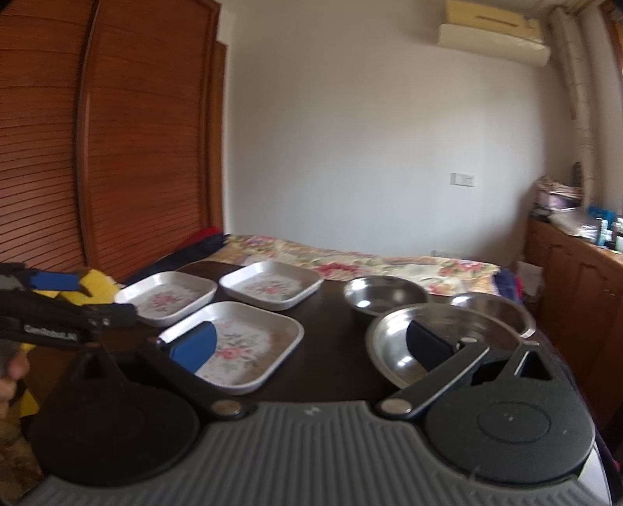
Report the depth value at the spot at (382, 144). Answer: Approximately 2.00 metres.
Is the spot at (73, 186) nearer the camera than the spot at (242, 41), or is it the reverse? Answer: the spot at (73, 186)
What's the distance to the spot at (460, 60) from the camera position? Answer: Its depth is about 1.60 metres.
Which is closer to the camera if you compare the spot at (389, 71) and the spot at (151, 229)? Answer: The spot at (151, 229) is closer.
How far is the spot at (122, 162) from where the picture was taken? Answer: Maybe 0.83 metres.
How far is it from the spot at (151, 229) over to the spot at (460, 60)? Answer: 2.33 metres or so.
